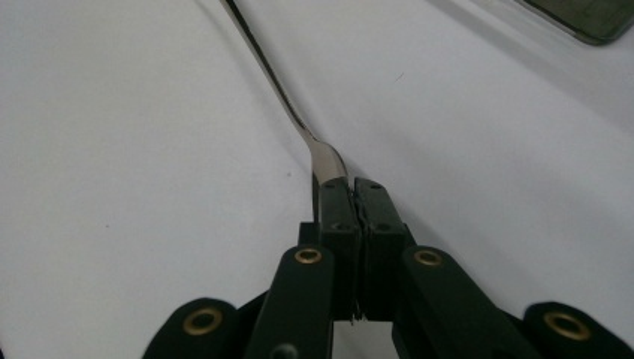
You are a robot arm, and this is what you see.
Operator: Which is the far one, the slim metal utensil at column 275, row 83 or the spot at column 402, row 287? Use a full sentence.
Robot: Between the slim metal utensil at column 275, row 83 and the spot at column 402, row 287, the more distant from the lens is the slim metal utensil at column 275, row 83.
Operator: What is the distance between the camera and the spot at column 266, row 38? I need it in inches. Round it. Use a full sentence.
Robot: The estimated depth of the spot at column 266, row 38 from the camera is 7in.
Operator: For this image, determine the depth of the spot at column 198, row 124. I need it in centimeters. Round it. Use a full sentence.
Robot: The camera sees the spot at column 198, row 124 at a depth of 15cm.
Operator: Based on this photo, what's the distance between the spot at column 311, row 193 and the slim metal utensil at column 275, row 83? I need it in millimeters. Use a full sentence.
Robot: In the real scene, the spot at column 311, row 193 and the slim metal utensil at column 275, row 83 are separated by 61mm, point to point.
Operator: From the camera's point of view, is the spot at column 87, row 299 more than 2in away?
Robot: yes
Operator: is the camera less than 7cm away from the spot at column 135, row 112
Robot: no
